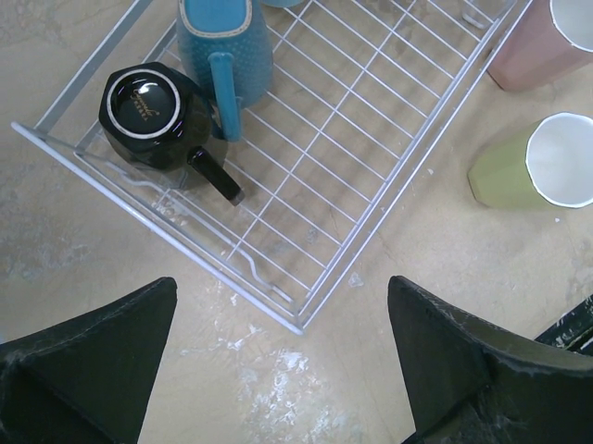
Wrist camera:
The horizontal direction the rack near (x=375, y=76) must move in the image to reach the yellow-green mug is right.
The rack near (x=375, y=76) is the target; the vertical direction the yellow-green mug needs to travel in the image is up.
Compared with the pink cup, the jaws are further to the left in the image.
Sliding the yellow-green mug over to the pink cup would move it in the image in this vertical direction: up.
